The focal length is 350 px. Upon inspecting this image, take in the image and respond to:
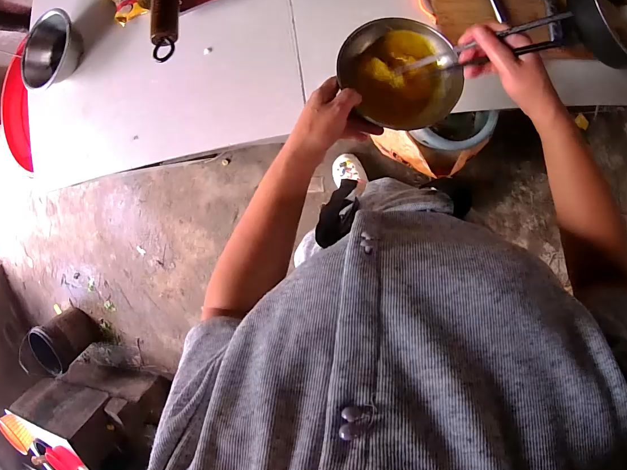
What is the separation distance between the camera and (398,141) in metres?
0.77

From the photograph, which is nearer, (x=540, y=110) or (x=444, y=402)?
(x=444, y=402)

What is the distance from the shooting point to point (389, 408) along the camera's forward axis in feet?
0.56

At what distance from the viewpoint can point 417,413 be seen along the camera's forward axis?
0.17 m

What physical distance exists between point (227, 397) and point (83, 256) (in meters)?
1.91

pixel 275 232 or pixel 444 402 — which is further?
pixel 275 232

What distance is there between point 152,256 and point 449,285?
1.60 m

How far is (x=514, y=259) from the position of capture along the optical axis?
0.737 feet

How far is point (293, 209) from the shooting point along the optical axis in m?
0.37

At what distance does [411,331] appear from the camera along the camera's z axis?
0.20 m

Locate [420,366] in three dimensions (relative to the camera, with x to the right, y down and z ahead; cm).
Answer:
(6.1, 7.7, 18.5)

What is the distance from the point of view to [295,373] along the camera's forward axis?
0.20 m

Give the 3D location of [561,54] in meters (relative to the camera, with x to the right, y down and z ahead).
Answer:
(0.404, -0.289, 0.400)

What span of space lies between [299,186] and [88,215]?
166.3cm

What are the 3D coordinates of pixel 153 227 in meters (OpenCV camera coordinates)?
(-0.756, -0.028, 1.523)

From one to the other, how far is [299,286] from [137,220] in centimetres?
152.8

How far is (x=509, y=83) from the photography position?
0.28 metres

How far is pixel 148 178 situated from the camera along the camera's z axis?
144.5cm

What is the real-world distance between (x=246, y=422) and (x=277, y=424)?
0.02 metres

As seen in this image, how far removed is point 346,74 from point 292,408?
0.36m
